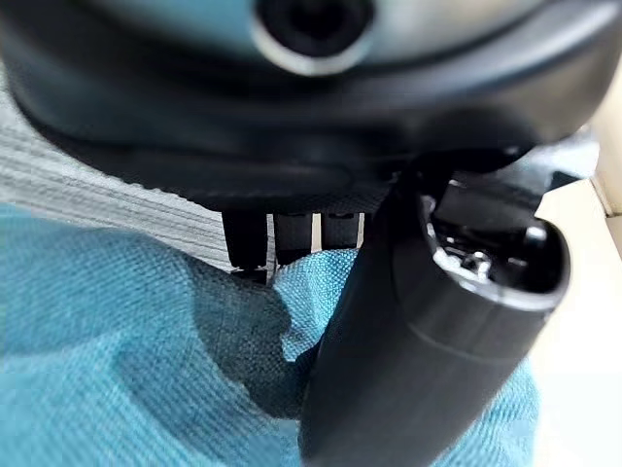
The surface at (439, 349) has a depth from the camera of 6.5 cm.
Measured from the camera, the surface at (23, 382) sits behind the surface at (27, 116) by 2.0 cm.
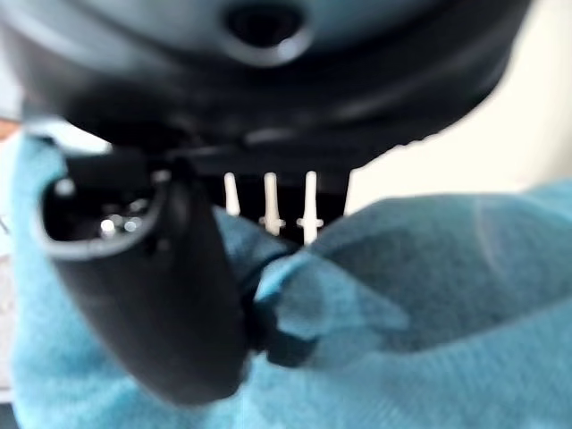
The surface at (283, 79) has a depth from the camera of 5.1 cm.
